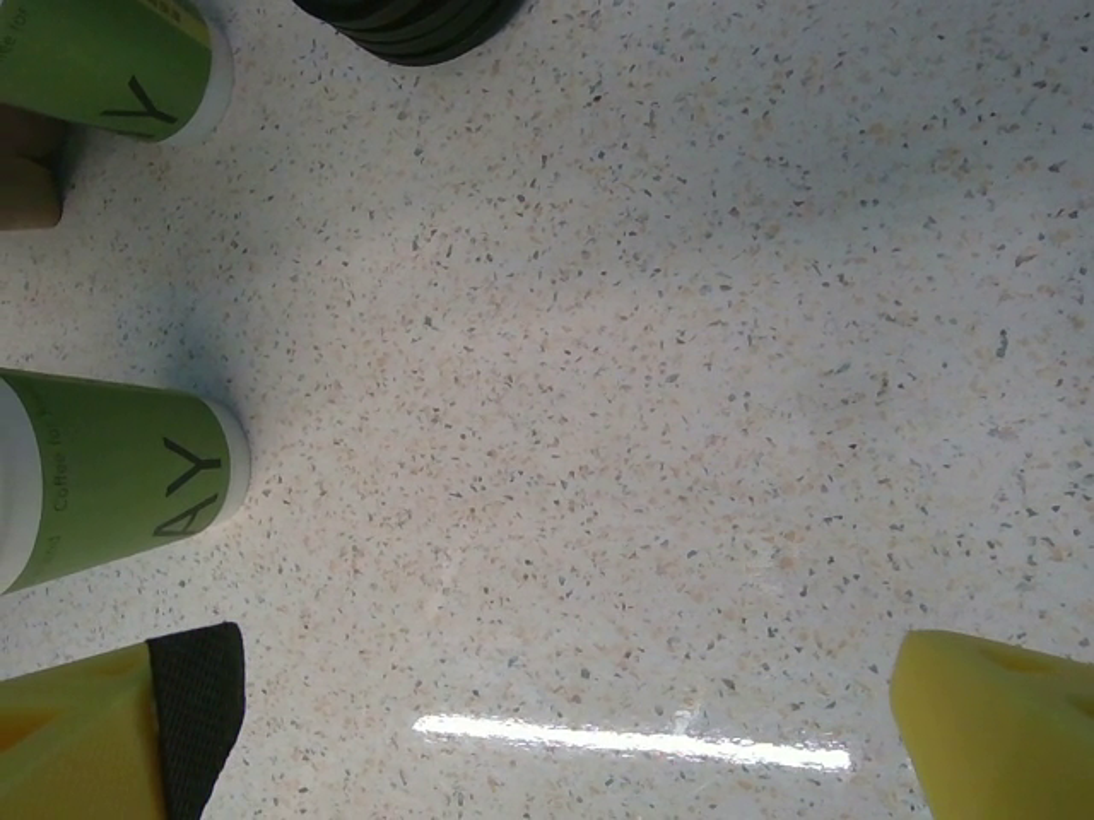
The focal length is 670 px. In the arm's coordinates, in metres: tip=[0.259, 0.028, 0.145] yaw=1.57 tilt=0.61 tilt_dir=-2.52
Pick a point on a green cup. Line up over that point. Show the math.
Green cup: at (115, 470)
Going straight down, the gripper lands at: (714, 529)
Error right in the image ~ -0.198 m
Error up in the image ~ 0.022 m
Image right, in the arm's axes = (cos(yaw), sin(yaw)) = (cos(1.57), sin(1.57)) = (0.001, 1.000)
Image up, in the arm's axes = (-sin(yaw), cos(yaw)) = (-1.000, 0.001)
Move = error right * image right + error up * image up = -0.198 * (0.001, 1.000) + 0.022 * (-1.000, 0.001) = (-0.022, -0.198) m
Target = tip + move = (0.259, 0.028) + (-0.022, -0.198) = (0.237, -0.170) m
Distance to move = sqrt((-0.022)**2 + (-0.198)**2) = 0.199 m
Lined up before the move (within 0.02 m)? 0.199 >= 0.02, so no
